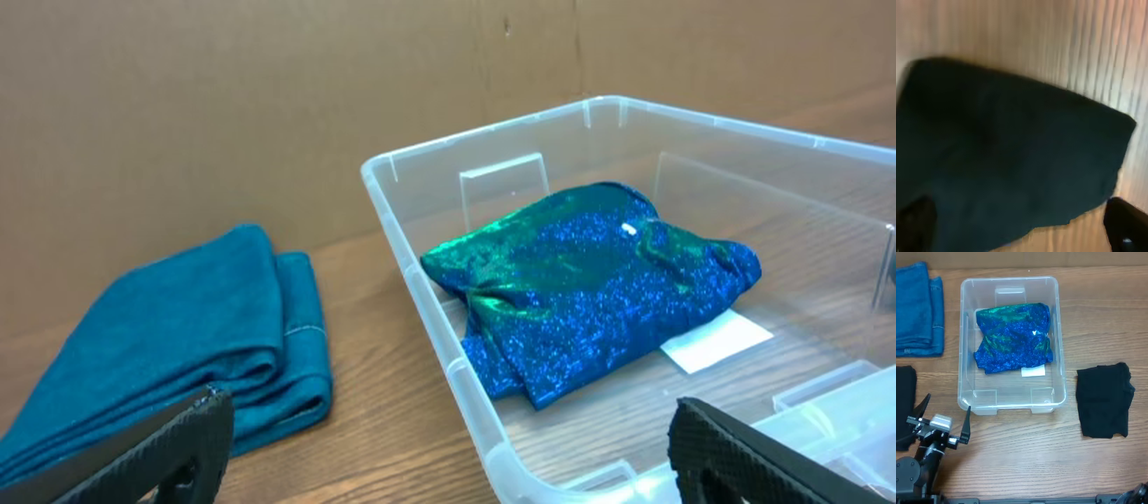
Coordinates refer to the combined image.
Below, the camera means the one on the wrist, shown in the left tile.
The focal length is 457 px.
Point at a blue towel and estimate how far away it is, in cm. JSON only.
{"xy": [183, 349], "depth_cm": 35.3}
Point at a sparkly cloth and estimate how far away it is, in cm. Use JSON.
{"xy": [588, 292], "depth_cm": 32.6}
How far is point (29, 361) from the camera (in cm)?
49.0
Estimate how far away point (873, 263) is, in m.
0.275
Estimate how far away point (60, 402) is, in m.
0.330
